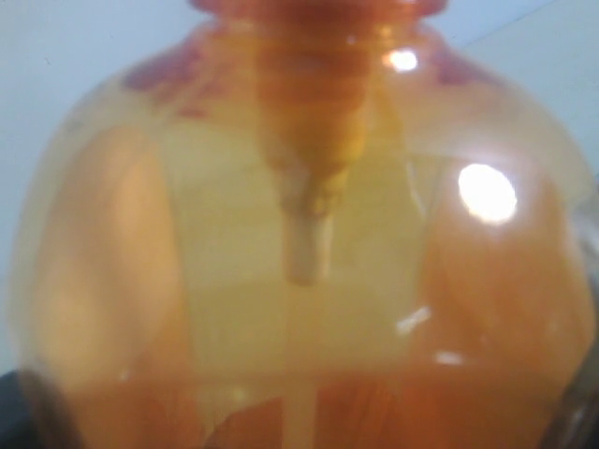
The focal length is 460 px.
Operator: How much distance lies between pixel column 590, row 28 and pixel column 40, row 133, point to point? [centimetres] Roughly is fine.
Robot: Around 54cm.
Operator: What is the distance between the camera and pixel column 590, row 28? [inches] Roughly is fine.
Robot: Around 18in.
